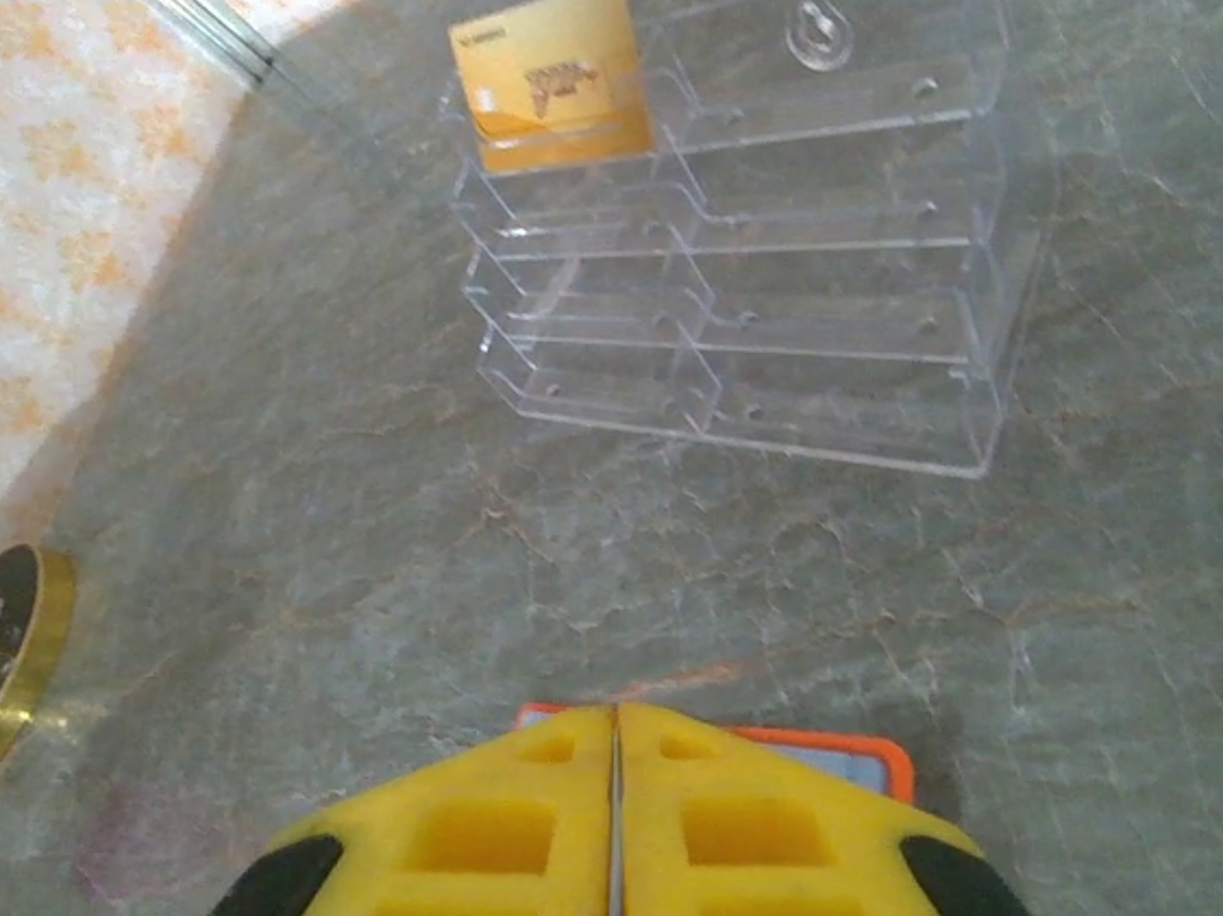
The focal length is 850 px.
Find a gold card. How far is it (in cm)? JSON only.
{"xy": [551, 64], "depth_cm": 29.7}
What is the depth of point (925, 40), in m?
0.22
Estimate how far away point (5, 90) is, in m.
0.68
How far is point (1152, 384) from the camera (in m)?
0.23
